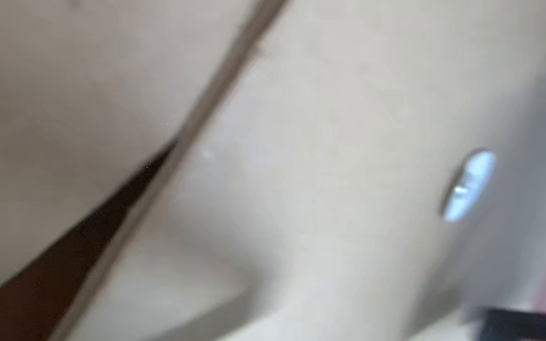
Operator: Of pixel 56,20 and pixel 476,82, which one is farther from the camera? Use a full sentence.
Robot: Ranking pixel 476,82 and pixel 56,20 by depth, the farther comes out as pixel 476,82.
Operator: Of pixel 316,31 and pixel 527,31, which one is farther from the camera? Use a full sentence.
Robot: Ranking pixel 527,31 and pixel 316,31 by depth, the farther comes out as pixel 527,31.
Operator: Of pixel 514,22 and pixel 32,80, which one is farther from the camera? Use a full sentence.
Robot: Ranking pixel 32,80 and pixel 514,22 by depth, the farther comes out as pixel 514,22.
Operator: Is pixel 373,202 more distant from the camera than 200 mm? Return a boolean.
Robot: False
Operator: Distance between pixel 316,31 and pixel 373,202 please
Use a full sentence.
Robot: The distance separating pixel 316,31 and pixel 373,202 is roughly 57 mm.
